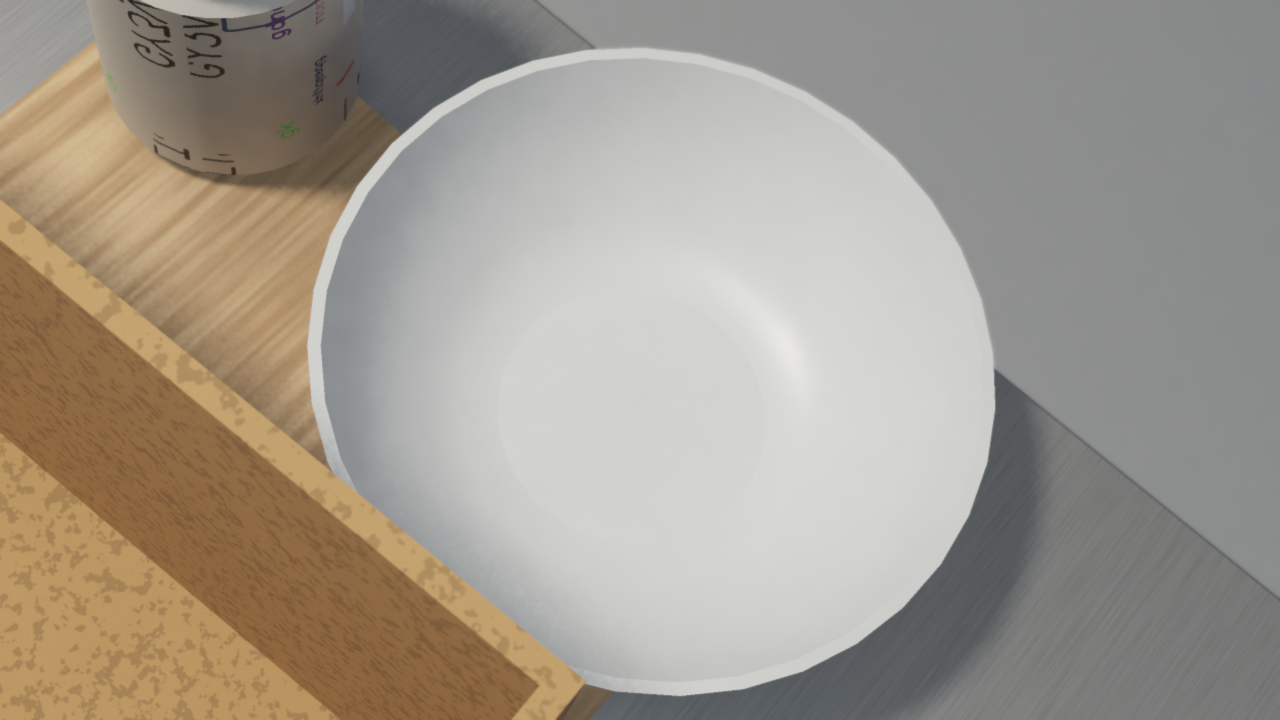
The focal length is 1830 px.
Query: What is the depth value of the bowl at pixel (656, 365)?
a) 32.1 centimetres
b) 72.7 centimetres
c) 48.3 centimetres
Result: c
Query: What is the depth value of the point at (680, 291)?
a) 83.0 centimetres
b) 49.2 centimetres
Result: b
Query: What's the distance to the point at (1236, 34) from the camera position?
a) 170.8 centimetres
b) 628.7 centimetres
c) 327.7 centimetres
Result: a
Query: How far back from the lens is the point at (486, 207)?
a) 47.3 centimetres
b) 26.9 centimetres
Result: a
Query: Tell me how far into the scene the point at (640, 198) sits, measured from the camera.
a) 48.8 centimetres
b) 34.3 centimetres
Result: a
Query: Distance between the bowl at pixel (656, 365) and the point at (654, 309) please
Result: 1.6 centimetres.
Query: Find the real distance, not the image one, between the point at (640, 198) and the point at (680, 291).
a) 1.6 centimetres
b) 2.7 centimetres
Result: b
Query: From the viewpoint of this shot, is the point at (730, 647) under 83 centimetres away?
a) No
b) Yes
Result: b
